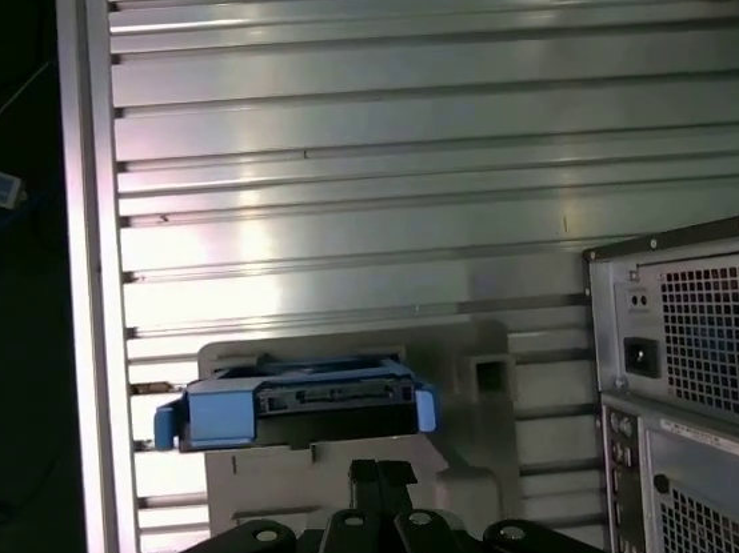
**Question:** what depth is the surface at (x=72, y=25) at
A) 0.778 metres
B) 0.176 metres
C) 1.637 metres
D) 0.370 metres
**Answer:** D) 0.370 metres

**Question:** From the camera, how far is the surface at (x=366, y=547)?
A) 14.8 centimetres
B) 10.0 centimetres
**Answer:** B) 10.0 centimetres

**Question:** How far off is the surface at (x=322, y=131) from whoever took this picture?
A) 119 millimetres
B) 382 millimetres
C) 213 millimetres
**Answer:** B) 382 millimetres

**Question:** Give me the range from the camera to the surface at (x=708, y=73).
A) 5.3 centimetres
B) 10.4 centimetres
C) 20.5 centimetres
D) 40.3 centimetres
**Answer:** D) 40.3 centimetres

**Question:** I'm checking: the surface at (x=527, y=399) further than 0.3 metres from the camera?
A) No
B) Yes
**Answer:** B) Yes

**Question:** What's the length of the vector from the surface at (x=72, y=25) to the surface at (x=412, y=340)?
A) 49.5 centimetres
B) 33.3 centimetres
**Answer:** B) 33.3 centimetres

